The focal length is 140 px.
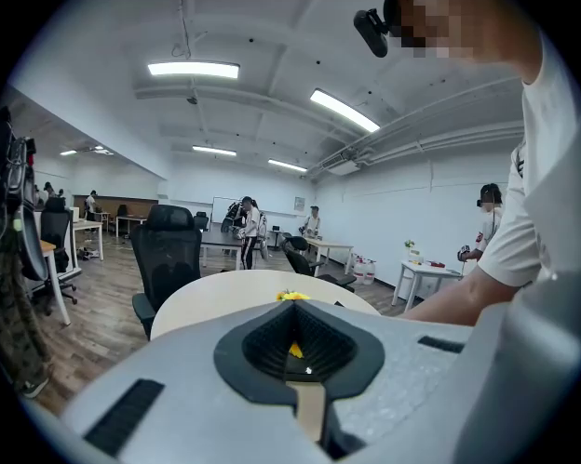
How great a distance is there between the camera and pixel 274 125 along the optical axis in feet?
10.248

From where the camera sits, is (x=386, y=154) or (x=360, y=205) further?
(x=360, y=205)

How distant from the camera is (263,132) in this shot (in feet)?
11.208

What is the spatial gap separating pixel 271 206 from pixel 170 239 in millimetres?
4840

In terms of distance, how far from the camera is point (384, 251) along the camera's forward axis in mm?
2962

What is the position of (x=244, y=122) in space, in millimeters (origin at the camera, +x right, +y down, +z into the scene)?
(-1198, -2842, 2993)

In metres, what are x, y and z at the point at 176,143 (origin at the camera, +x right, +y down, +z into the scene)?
(-3.883, -2.996, 3.526)

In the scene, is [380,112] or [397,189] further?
[397,189]

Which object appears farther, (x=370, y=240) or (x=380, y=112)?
(x=370, y=240)

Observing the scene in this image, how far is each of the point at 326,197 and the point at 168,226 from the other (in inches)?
206.82

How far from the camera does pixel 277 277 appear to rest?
3.227ft

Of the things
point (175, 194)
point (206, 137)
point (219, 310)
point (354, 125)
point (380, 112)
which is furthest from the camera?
point (175, 194)

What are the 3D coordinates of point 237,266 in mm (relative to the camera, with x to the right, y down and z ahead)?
(-748, 492, 1908)

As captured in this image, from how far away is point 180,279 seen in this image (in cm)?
84.9

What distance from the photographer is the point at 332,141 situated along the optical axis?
11.443ft

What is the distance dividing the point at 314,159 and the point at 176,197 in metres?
5.199

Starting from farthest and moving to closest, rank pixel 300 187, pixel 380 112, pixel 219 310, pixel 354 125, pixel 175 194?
pixel 300 187 → pixel 175 194 → pixel 354 125 → pixel 380 112 → pixel 219 310

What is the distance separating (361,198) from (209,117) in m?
4.658

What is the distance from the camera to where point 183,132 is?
3.106 metres

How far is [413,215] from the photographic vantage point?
2337 millimetres

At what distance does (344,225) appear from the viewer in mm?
4342

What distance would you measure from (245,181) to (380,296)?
5.422 m

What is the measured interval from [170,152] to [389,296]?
7520mm
